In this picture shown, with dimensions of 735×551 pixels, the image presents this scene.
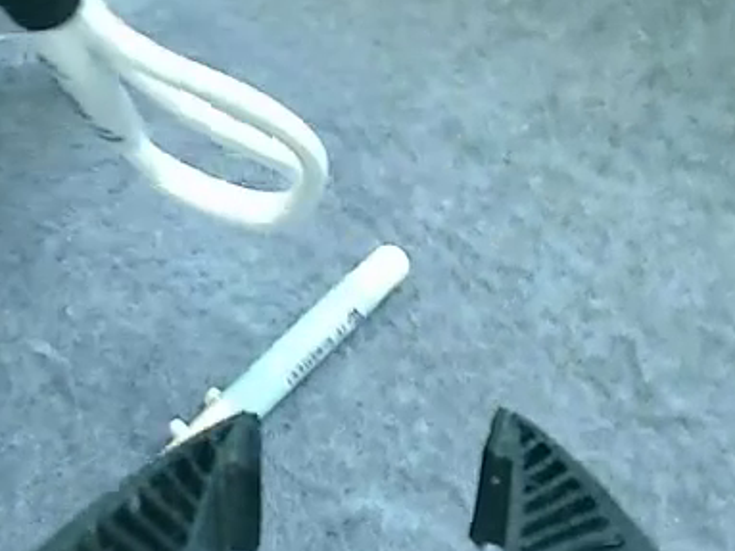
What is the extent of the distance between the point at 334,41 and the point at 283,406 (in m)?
0.128

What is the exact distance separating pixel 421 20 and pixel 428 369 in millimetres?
124

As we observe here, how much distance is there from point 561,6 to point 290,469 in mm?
171

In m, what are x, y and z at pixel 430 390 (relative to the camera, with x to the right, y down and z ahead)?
(0.016, 0.030, 0.226)

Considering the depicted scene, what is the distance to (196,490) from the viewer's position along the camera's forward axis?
0.115 m

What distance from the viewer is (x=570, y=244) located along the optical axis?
0.789 feet

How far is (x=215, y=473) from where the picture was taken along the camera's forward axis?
11.6cm

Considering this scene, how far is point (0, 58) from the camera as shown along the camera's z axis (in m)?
0.305

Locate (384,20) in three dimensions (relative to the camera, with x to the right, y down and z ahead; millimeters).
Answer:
(6, -85, 290)

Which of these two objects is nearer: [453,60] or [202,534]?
[202,534]

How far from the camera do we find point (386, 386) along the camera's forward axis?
0.747ft

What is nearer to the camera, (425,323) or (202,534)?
(202,534)

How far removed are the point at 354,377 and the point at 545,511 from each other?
0.410 ft

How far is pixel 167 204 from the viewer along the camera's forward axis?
26.5 centimetres

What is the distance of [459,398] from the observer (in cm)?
22.4

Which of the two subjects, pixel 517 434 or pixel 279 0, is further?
pixel 279 0

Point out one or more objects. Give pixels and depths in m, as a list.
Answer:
- white pen (294,356): 0.224 m

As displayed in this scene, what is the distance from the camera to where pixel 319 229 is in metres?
0.253
